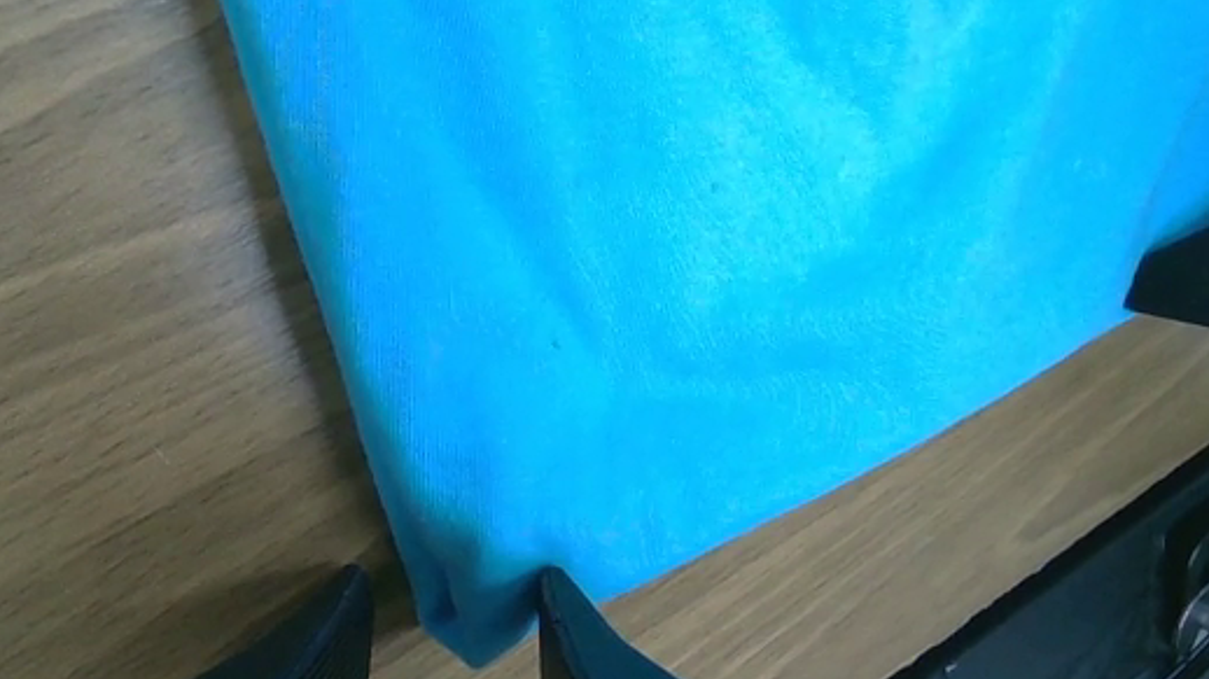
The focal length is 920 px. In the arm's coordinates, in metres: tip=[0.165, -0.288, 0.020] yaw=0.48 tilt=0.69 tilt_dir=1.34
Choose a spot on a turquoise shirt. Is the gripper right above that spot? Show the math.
Turquoise shirt: pixel (715, 206)
Where the gripper would land: (447, 588)
Offset right in the image ≈ 0.050 m
Offset up in the image ≈ 0.059 m
Image right, in the arm's axes = (cos(yaw), sin(yaw)) = (cos(0.48), sin(0.48)) = (0.887, 0.462)
Image up, in the arm's axes = (-sin(yaw), cos(yaw)) = (-0.462, 0.887)
Move = offset right × image right + offset up × image up = 0.050 × (0.887, 0.462) + 0.059 × (-0.462, 0.887) = (0.017, 0.075) m
Goal = tip + move = (0.165, -0.288) + (0.017, 0.075) = (0.182, -0.213) m
Distance to move = √(0.017² + 0.075²) = 0.077 m
Lined up (within 0.02 m)? 0.077 ≥ 0.02, so no
